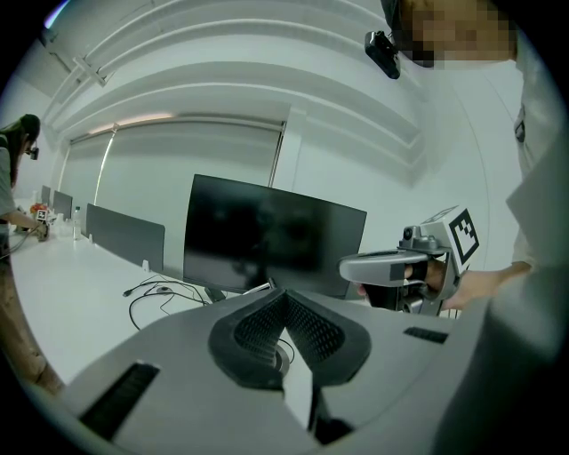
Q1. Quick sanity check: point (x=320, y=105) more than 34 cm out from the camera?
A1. yes

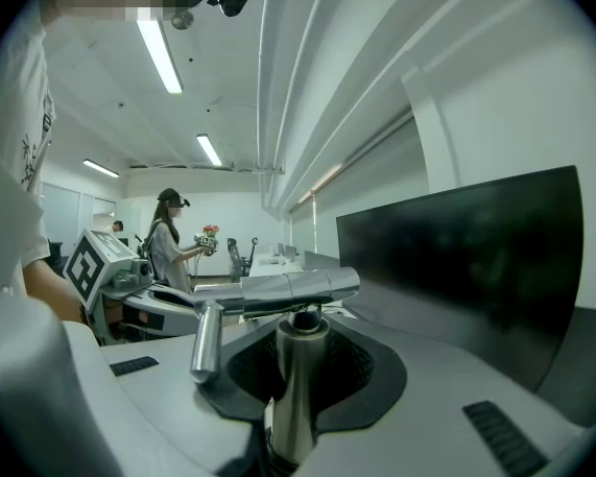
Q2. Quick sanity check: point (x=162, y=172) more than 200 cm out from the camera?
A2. yes

